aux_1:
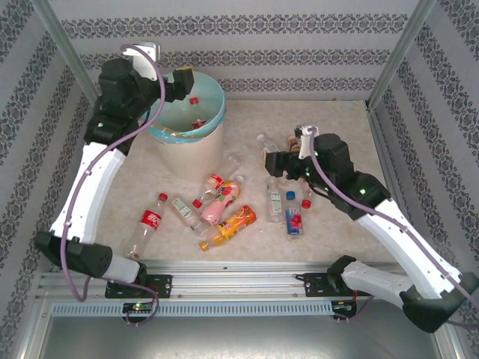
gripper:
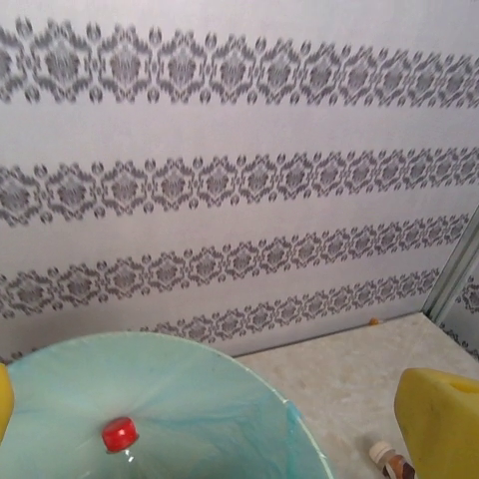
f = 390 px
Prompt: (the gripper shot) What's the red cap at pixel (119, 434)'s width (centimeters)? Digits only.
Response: 3.0

